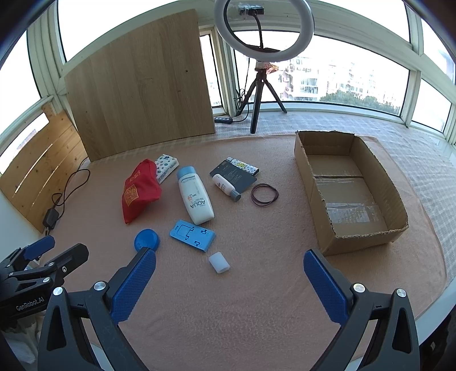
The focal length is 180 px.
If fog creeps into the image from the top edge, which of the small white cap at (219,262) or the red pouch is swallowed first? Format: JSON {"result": "the red pouch"}
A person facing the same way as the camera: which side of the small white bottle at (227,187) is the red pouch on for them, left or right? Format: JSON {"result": "left"}
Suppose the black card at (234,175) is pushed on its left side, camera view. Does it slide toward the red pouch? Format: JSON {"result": "no"}
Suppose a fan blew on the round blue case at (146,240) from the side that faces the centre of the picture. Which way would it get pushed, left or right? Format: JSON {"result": "left"}
